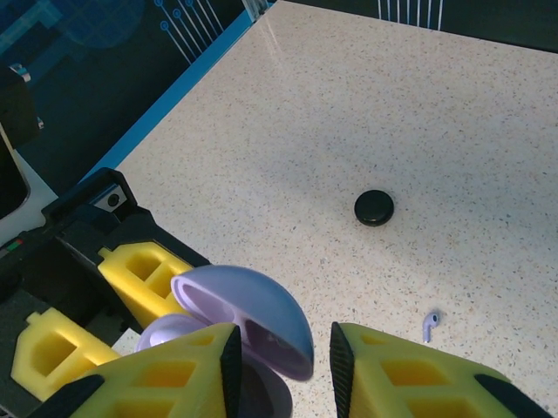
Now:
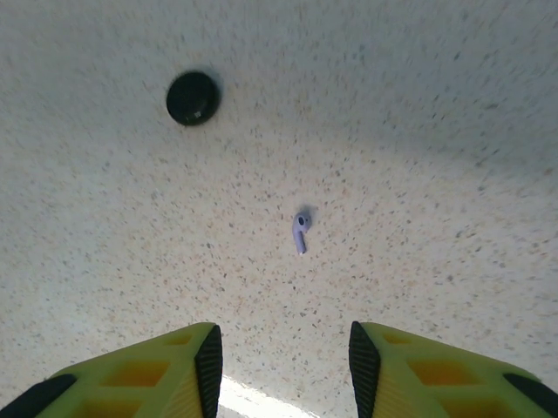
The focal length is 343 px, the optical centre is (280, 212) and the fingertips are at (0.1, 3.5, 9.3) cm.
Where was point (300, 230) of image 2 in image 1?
[430, 325]
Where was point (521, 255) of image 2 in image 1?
out of view
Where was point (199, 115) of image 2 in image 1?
[374, 220]
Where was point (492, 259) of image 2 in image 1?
out of view
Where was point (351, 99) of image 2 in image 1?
[492, 248]
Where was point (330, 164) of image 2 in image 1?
[464, 286]
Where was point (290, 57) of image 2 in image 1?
[452, 204]
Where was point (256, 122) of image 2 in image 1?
[415, 238]
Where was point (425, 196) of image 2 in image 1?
[537, 336]
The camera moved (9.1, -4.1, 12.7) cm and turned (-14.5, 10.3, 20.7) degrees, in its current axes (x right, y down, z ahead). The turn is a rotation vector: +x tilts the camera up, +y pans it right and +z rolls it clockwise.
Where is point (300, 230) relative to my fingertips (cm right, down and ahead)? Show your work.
Match in image 1: (430, 325)
Lens distortion: small
Corrected for the turn = (430, 325) rotated by (14.5, -10.3, -20.7) degrees = (371, 188)
Parallax in x = 371 - 300 = 71 px
Pixels from centre = 371 - 280 = 91 px
Depth = (focal length × move right - pixels from centre × move ahead) / parallax = (343 × 9.1 - 91 × 12.7) / 71 = (3121.3 - 1155.7) / 71 = 1965.6 / 71 = 27.7 cm
Right of the camera = (x - centre x) × depth / focal length = (300 - 280) × 27.7 / 343 = 1.6 cm
Down from the camera = (y - centre y) × depth / focal length = (230 - 212) × 27.7 / 343 = 1.5 cm
Offset = (right, down, depth) - fingertips = (1.6, 1.5, 27.7) - (0.1, 3.5, 9.3) = (1.5, -2.0, 18.4) cm
Would the fingertips close on that exact spot? no
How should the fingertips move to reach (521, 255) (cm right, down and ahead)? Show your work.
Match in image 1: out of view, so can't triangulate
Depth ≈ 23.0 cm
Right of the camera ≈ 16.4 cm
Down from the camera ≈ 2.9 cm
Offset = (right, down, depth) - fingertips = (16.4, 2.9, 23.0) - (0.1, 3.5, 9.3) = (16.3, -0.6, 13.7) cm
Would the fingertips close on that exact spot? no
